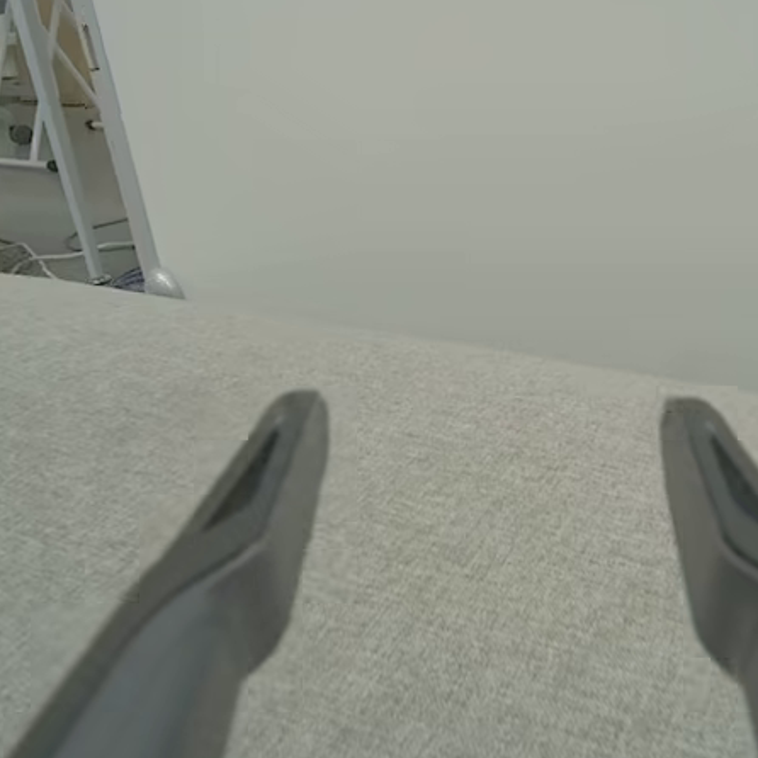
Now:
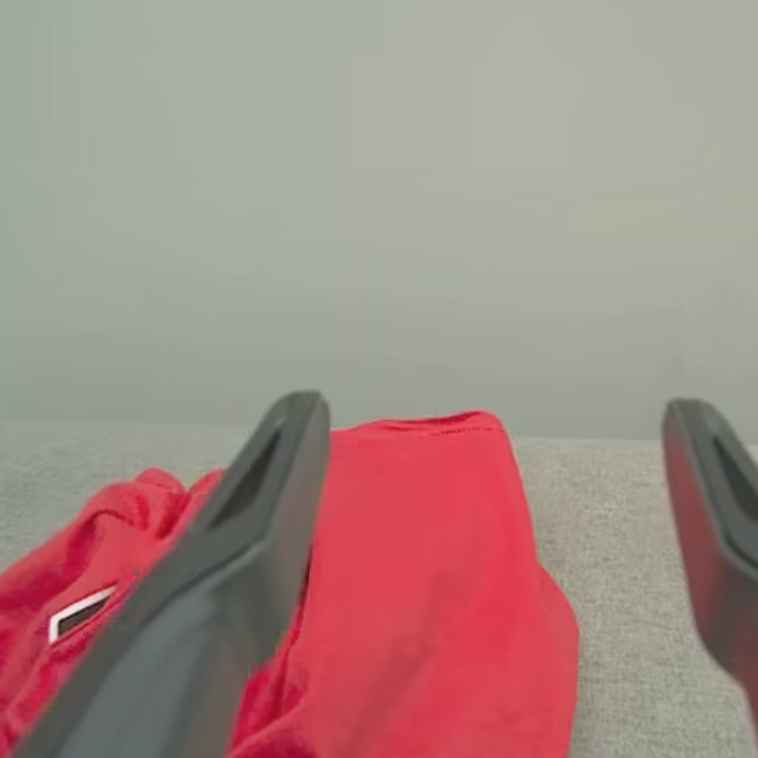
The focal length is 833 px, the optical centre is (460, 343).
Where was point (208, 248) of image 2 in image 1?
[468, 121]
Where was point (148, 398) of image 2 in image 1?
[375, 307]
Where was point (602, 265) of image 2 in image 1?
out of view
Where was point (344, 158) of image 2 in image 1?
out of view
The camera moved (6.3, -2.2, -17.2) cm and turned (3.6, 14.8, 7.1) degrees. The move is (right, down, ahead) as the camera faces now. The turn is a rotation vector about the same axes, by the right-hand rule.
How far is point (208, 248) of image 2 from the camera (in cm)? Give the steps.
Same point in image 1: (468, 121)
Lens distortion: small
With the camera's turn undone = (468, 121) rotated by (-3.6, -14.8, -7.1) degrees = (225, 184)
Disparity in y = 184 - 248 = -64 px
Pixels from centre = 184 - 343 = -159 px
Depth = (focal length * move down - pixels from centre * move ahead) / disparity = (833 * (-2.2) - (-159) * (-17.2)) / (-64) = (-1832.6 - 2734.8) / (-64) = -4567.4 / (-64) = 71.4 cm
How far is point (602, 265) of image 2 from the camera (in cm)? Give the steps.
Same point in image 1: out of view, so can't triangulate
Estimated depth ≈ 63.1 cm
